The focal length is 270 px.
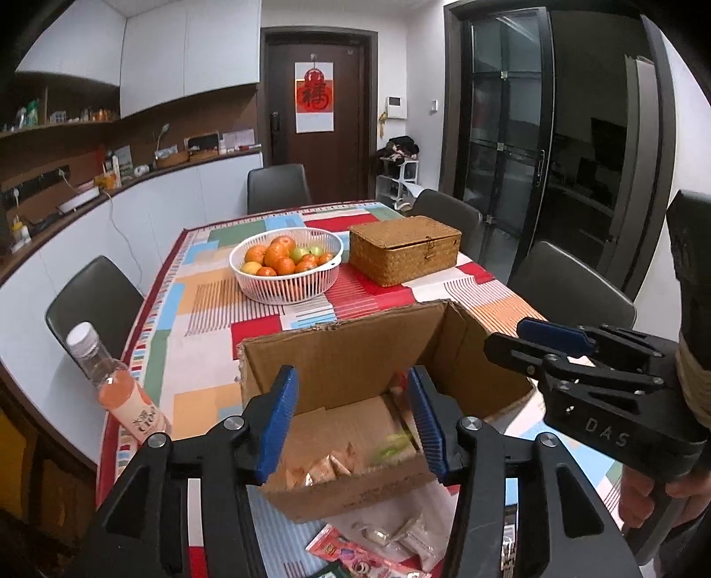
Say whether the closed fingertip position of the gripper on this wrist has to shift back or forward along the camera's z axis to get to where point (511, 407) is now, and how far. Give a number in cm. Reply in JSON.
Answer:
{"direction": "forward", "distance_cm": 4.8}

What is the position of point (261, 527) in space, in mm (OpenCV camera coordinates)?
(-99, 245, 212)

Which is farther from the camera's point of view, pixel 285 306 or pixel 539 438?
pixel 285 306

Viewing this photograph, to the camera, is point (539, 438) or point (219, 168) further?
point (219, 168)

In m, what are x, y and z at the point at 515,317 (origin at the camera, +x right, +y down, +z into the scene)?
(0.345, 0.032, 0.506)

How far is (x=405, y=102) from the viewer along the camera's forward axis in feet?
6.228

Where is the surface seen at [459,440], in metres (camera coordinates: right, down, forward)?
(0.035, 0.045, 0.077)

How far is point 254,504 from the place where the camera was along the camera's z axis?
0.233 meters

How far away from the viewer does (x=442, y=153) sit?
1715 millimetres

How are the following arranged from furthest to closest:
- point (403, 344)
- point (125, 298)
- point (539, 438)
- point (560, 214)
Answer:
point (560, 214) > point (125, 298) > point (403, 344) > point (539, 438)

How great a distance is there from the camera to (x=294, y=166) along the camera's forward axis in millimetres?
1556

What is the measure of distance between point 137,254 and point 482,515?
184.8 centimetres

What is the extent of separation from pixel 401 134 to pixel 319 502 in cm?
257.9

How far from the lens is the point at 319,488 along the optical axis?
149 millimetres

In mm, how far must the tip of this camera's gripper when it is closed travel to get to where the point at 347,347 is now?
156

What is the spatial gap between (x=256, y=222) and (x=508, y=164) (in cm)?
146.3

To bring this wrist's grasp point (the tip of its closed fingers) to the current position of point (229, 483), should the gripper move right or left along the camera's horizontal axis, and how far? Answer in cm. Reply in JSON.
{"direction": "left", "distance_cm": 3.2}

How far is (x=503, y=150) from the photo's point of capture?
1.306 metres

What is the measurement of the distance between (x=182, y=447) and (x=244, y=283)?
487mm

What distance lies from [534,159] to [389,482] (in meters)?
1.649

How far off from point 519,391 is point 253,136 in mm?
2175

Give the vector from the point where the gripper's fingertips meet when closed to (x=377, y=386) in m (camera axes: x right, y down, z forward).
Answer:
(0.034, 0.074, 0.212)

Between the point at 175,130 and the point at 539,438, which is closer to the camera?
the point at 539,438

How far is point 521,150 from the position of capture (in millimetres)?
1183

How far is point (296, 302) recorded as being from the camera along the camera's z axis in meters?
0.542

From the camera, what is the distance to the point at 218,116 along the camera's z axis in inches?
59.46

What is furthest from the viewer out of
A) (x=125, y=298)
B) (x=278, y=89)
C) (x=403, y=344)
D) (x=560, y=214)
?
(x=560, y=214)
